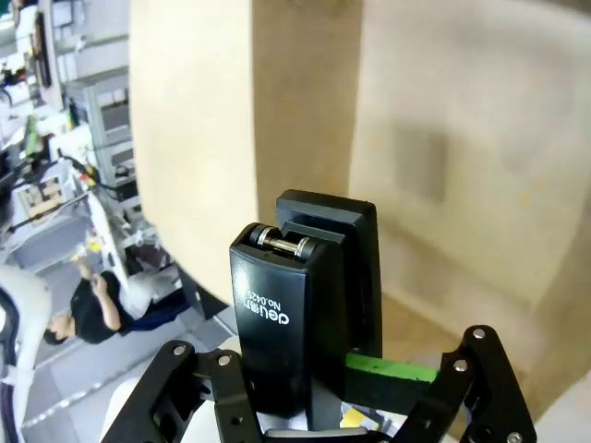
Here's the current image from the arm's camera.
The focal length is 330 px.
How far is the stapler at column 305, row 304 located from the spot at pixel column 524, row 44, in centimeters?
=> ~16.0 cm
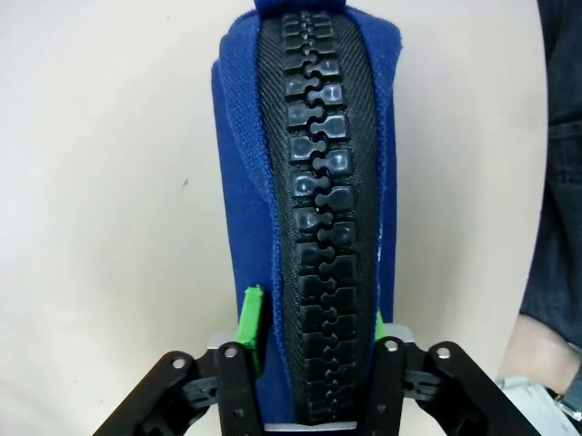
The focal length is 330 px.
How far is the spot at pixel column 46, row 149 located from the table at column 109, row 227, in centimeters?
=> ~6.5 cm
